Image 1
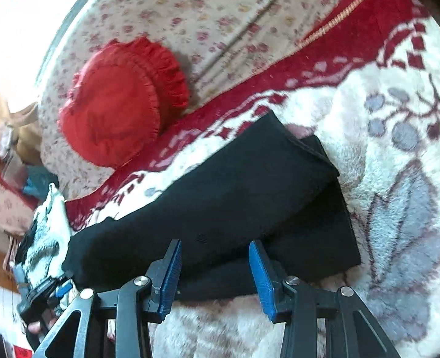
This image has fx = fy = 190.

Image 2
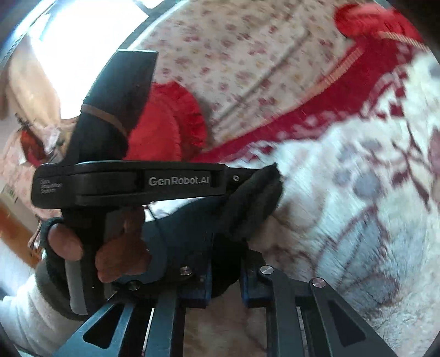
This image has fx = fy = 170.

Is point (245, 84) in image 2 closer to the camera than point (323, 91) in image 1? no
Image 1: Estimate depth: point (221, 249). approx. 13.6 cm
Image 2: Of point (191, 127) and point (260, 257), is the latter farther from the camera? no
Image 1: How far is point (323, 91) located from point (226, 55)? approx. 27.5 cm
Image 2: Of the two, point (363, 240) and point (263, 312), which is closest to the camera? point (363, 240)
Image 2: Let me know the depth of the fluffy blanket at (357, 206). approx. 10.3 cm
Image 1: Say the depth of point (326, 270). approx. 9.8 cm
